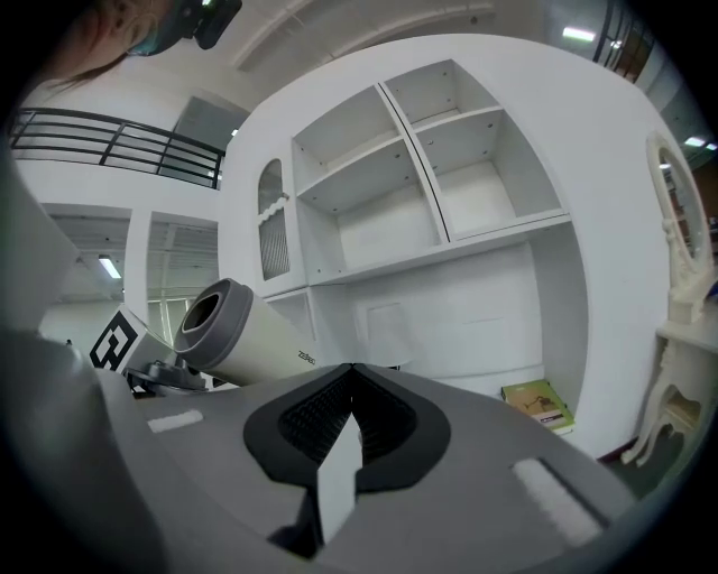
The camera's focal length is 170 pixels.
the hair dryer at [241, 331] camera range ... 92 millimetres
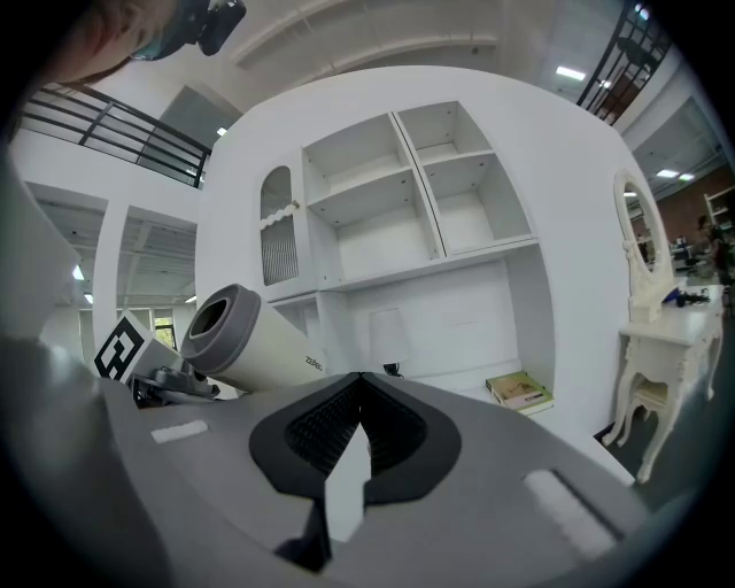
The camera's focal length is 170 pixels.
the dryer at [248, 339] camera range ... 97 millimetres
